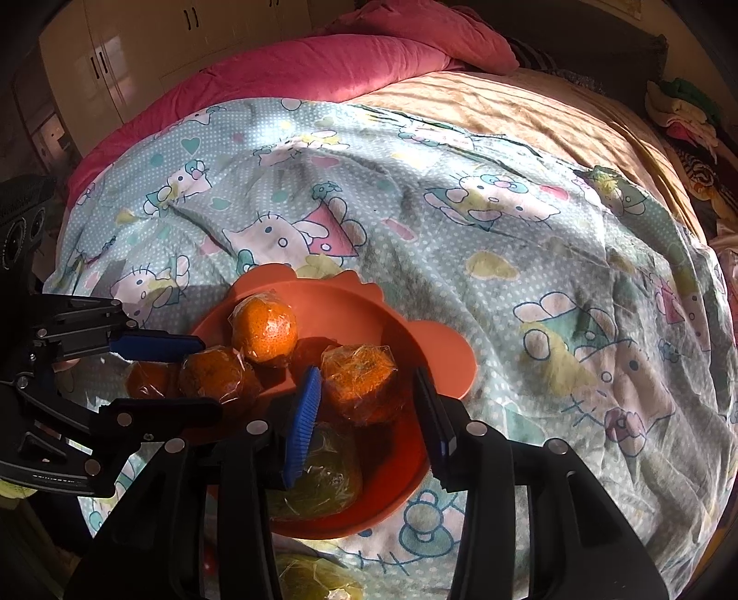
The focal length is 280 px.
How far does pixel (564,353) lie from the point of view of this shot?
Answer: That's 0.133 metres.
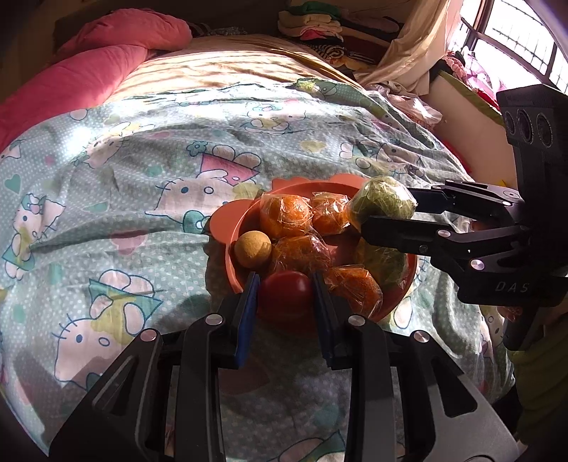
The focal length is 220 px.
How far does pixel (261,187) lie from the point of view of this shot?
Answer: That's 0.208 metres.
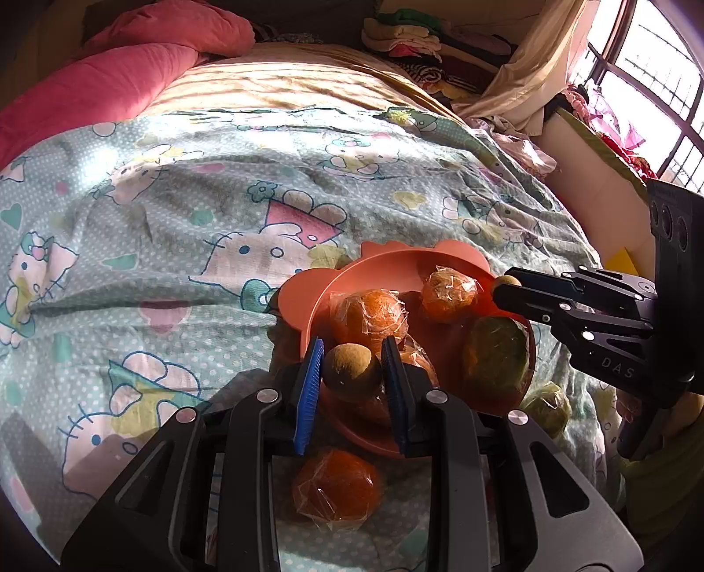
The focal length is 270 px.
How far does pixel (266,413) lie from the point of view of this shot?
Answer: That's 0.070 metres.
